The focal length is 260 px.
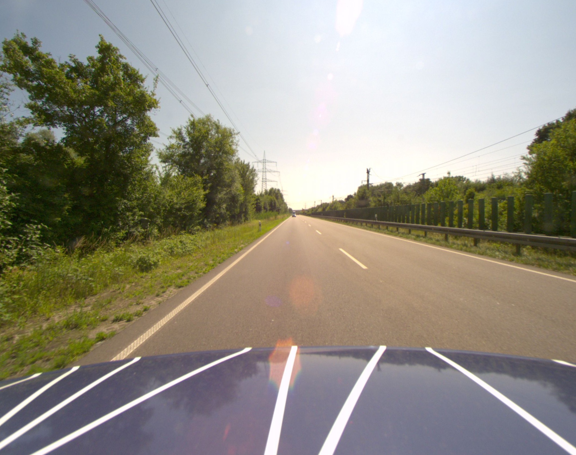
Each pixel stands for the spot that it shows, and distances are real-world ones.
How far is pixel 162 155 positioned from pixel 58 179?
14063 mm

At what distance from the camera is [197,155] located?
24.1m

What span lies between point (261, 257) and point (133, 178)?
285 inches

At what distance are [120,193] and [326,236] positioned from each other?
1168 cm

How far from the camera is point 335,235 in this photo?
18.4 meters

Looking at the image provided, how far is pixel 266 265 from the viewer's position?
28.1 ft

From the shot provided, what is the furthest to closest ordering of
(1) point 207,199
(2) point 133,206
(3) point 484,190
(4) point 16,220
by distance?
1. (3) point 484,190
2. (1) point 207,199
3. (2) point 133,206
4. (4) point 16,220

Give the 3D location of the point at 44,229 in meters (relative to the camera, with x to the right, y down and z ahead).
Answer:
(-7.38, 0.04, 8.19)

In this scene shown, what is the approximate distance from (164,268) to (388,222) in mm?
16301

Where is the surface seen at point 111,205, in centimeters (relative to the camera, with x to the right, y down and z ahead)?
(-714, -90, 1079)

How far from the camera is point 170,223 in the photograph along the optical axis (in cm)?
1650

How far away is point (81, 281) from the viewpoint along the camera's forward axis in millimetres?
5774

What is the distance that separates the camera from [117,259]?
7024 millimetres

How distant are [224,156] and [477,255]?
24.1 meters

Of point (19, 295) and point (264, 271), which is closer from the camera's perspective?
point (19, 295)

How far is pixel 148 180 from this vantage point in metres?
13.3

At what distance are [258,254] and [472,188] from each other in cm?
5167

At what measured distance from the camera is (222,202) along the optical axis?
2417cm

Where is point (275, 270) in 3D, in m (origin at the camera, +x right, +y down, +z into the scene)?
(-0.34, 1.25, 7.79)

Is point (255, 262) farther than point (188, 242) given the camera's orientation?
No

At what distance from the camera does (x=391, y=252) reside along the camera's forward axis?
10358mm

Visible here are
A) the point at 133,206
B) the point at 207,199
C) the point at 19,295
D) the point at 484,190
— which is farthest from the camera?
the point at 484,190
